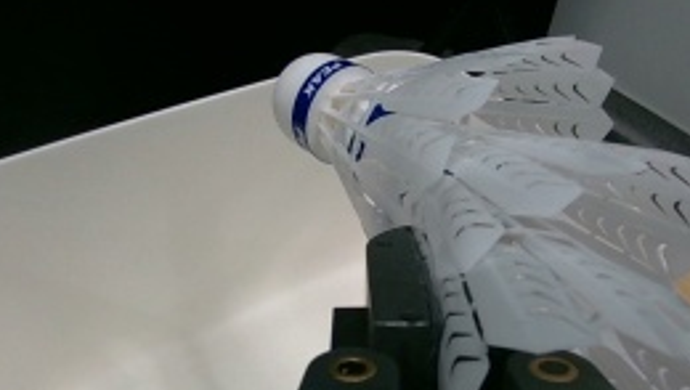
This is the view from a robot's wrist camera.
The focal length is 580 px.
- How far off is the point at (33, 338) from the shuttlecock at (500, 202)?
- 255 millimeters
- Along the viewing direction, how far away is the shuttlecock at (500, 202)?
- 118 millimeters
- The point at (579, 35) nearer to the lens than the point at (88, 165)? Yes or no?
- no
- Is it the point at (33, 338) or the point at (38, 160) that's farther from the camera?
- the point at (33, 338)
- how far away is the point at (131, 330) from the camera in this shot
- 320 millimeters
